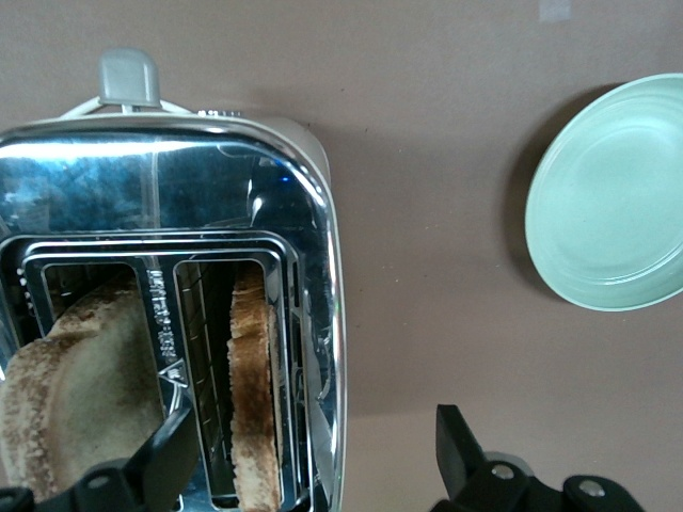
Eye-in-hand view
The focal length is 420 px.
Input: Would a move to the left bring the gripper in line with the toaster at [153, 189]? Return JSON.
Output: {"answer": true}
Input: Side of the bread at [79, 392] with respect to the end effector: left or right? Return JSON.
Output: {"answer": "left"}
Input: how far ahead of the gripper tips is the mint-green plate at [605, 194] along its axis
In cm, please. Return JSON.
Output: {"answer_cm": 20.0}
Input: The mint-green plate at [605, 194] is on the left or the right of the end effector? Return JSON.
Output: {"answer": "right"}
